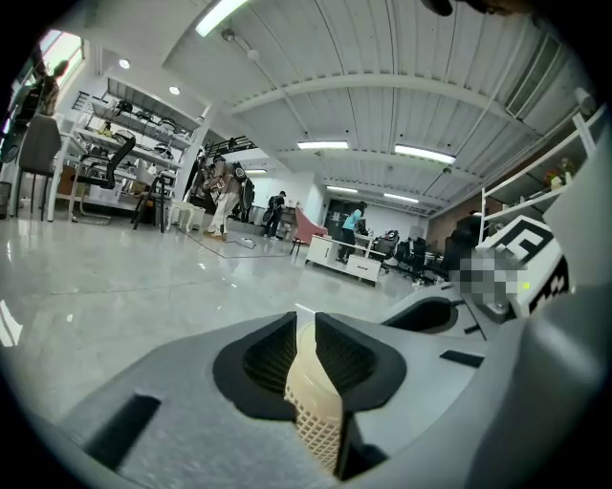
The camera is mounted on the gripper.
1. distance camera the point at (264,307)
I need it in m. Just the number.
0.670
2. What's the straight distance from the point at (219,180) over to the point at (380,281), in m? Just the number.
2.998
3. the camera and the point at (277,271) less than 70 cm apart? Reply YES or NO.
NO.
